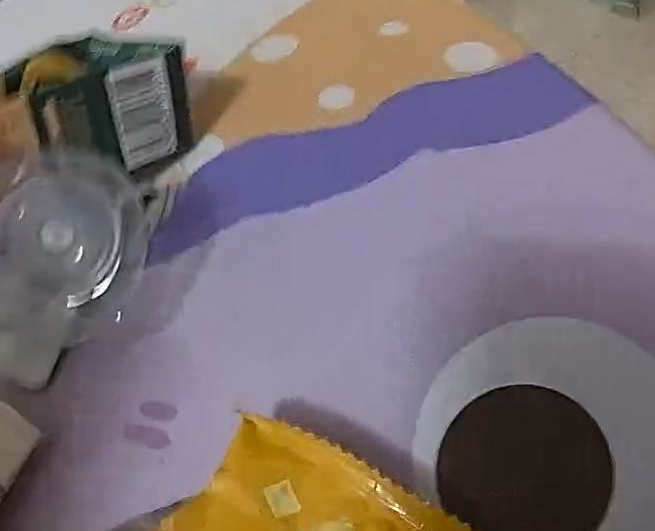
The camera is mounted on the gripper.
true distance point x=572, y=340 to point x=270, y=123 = 11.4 centimetres
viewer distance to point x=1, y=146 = 16.9 centimetres
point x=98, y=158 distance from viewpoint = 18.0 centimetres
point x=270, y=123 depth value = 19.7 centimetres
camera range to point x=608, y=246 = 15.1 centimetres
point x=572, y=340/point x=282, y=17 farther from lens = point x=282, y=17
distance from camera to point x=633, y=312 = 14.0 centimetres
